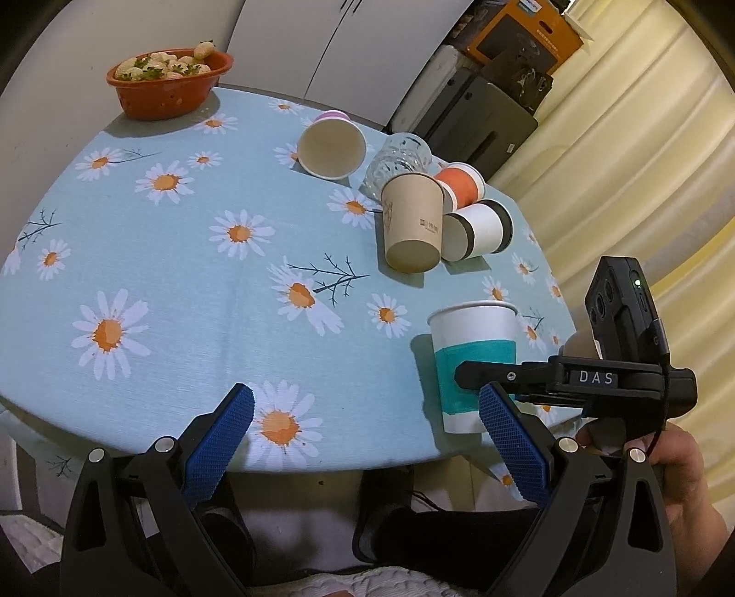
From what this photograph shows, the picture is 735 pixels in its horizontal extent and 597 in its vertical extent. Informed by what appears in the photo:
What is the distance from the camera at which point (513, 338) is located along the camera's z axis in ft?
0.617

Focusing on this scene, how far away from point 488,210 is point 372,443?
0.926ft

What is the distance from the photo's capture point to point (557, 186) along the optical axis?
0.897 meters

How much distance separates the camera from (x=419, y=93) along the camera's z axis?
46.20 inches

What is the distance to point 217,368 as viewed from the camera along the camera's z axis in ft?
0.519

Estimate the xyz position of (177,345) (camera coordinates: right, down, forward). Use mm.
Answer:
(-123, 24, 151)

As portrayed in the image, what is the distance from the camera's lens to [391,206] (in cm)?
26.2

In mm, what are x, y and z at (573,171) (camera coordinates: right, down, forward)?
(816, -544, 817)

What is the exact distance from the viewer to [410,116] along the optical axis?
49.37 inches

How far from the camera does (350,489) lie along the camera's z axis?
51.9 centimetres

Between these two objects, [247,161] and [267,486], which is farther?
[267,486]

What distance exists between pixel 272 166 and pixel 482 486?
90.5 cm

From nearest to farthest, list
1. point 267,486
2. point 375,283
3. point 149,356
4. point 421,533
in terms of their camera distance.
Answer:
point 149,356 < point 375,283 < point 421,533 < point 267,486

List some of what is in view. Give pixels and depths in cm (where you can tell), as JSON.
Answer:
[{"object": "orange cup", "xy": [460, 186], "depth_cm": 32.5}, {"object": "tan cup", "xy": [414, 225], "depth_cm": 23.9}, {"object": "glass", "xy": [400, 156]}, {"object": "pink-rimmed cup", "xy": [331, 147], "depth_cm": 27.0}, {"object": "orange bowl", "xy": [170, 83]}, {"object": "light blue daisy cloth", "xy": [184, 257], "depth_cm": 18.0}]

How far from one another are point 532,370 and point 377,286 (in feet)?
0.501

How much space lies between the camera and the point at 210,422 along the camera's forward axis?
8.0cm

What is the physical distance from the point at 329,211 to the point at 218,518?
47.5 cm

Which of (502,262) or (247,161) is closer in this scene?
(247,161)
